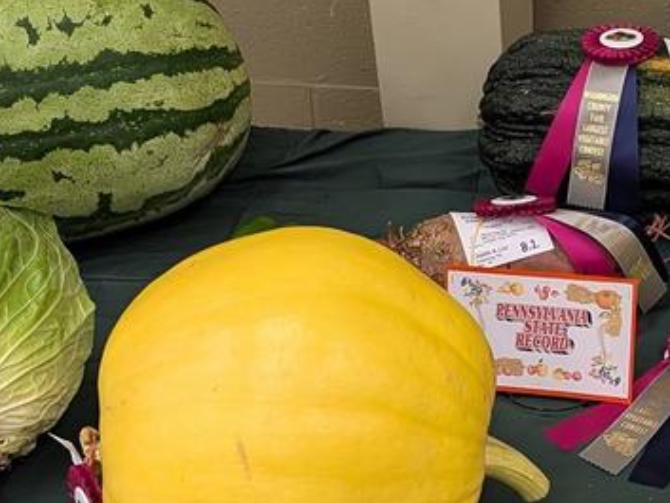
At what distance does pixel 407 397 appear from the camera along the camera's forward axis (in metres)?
1.40

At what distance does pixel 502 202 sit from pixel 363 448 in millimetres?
836

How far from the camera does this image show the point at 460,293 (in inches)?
75.5

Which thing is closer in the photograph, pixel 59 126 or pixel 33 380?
pixel 33 380

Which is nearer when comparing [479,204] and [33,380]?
[33,380]

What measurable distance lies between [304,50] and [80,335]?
6.13 feet

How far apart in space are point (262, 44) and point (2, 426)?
1998 millimetres

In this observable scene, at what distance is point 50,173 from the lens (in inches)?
87.8

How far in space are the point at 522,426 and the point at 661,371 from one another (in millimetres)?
218

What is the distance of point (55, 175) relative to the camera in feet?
7.34

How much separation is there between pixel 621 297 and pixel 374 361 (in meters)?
0.56

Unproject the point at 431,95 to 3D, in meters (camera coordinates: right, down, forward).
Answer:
(0.21, -0.34, 2.95)

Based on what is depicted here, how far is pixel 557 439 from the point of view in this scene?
182cm

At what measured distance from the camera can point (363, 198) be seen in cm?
253

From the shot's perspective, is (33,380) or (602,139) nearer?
(33,380)

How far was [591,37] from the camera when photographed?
2338 mm

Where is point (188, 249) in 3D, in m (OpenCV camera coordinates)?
(-0.26, 0.00, 2.41)

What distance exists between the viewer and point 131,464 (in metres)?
1.45

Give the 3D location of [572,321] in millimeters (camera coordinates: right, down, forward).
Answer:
(330, 97, 1876)

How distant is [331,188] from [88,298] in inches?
30.9

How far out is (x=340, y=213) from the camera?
2.48 m
